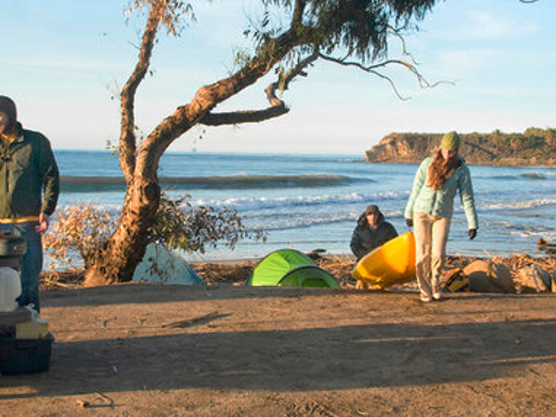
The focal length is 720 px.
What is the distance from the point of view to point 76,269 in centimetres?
1220

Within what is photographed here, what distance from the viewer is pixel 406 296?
7.54m

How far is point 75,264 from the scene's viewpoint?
1347cm

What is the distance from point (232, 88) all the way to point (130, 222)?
7.43 feet

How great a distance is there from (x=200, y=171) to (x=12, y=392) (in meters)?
64.2

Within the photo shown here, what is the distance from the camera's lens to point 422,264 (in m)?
7.14

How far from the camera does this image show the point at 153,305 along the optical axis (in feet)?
23.1

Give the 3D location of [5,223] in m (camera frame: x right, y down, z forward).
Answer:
(-1.87, 0.10, 5.13)

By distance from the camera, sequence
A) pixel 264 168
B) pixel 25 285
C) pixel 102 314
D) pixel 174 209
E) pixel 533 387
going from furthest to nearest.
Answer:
pixel 264 168, pixel 174 209, pixel 102 314, pixel 25 285, pixel 533 387

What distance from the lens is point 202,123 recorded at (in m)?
10.1

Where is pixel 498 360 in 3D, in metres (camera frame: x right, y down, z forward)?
(1.58, 1.09, 5.05)

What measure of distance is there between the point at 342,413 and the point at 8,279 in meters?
2.27

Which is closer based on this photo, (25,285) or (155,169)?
(25,285)

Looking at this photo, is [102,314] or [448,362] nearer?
[448,362]

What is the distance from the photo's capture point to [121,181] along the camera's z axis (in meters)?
45.7

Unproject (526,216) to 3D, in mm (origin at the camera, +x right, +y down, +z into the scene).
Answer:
(8921, 292, 25104)

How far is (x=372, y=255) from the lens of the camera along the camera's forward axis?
27.3 feet

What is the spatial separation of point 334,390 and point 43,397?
1.72 m

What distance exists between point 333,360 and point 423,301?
2.38 meters

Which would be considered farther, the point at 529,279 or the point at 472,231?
the point at 529,279

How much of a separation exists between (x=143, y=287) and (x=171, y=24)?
155 inches

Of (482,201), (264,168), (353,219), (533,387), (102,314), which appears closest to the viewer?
(533,387)

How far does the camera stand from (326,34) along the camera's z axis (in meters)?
9.83
